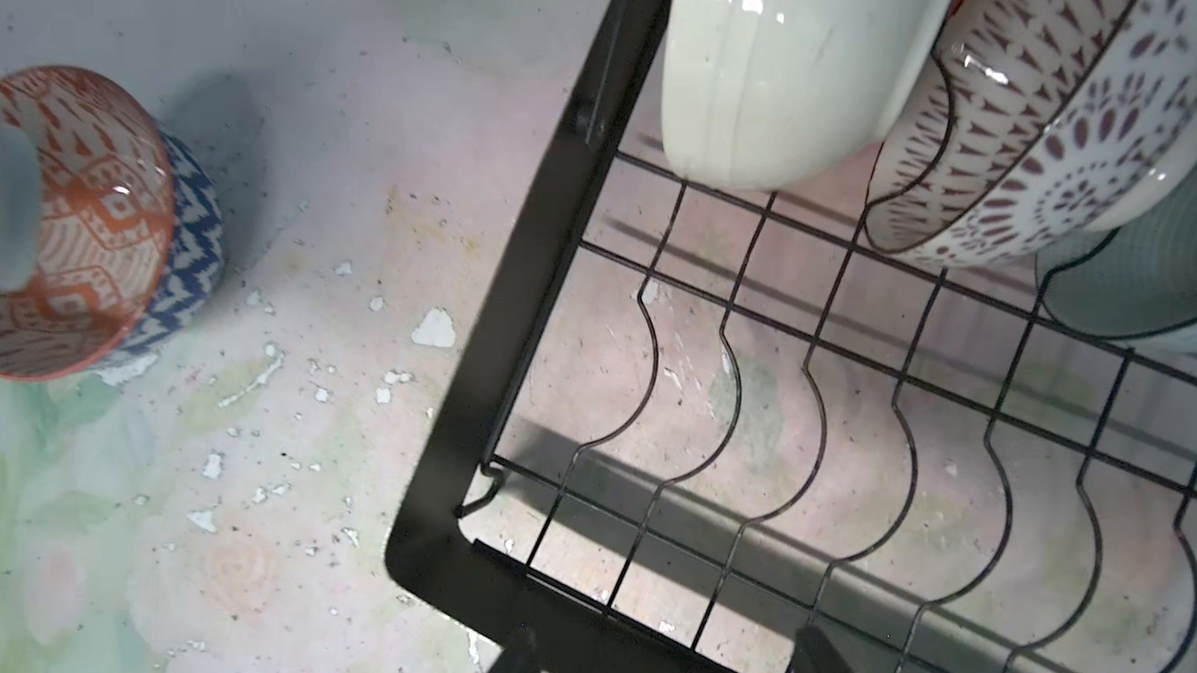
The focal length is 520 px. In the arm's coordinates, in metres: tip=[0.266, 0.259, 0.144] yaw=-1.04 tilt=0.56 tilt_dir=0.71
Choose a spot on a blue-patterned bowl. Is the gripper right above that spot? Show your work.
Blue-patterned bowl: pixel (193, 265)
Going straight down, the gripper lands at: (690, 506)
Error right in the picture ≈ -0.202 m
Error up in the picture ≈ 0.092 m
Picture right, in the arm's axes = (cos(yaw), sin(yaw)) = (cos(-1.04), sin(-1.04)) = (0.506, -0.862)
Picture up, in the arm's axes = (-sin(yaw), cos(yaw)) = (0.862, 0.506)
Move = error right × picture right + error up × picture up = -0.202 × (0.506, -0.862) + 0.092 × (0.862, 0.506) = (-0.023, 0.221) m
Goal = tip + move = (0.266, 0.259) + (-0.023, 0.221) = (0.243, 0.480) m
Distance to move = √((-0.023)² + 0.221²) = 0.222 m
Lined up (within 0.02 m)? 0.222 ≥ 0.02, so no
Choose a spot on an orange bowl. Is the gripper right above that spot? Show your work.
Orange bowl: pixel (33, 333)
Going straight down, the gripper lands at: (690, 506)
Error right in the picture ≈ -0.283 m
Error up in the picture ≈ 0.067 m
Picture right, in the arm's axes = (cos(yaw), sin(yaw)) = (cos(-1.04), sin(-1.04)) = (0.506, -0.862)
Picture up, in the arm's axes = (-sin(yaw), cos(yaw)) = (0.862, 0.506)
Move = error right × picture right + error up × picture up = -0.283 × (0.506, -0.862) + 0.067 × (0.862, 0.506) = (-0.085, 0.278) m
Goal = tip + move = (0.266, 0.259) + (-0.085, 0.278) = (0.181, 0.537) m
Distance to move = √((-0.085)² + 0.278²) = 0.291 m
Lined up (within 0.02 m)? 0.291 ≥ 0.02, so no
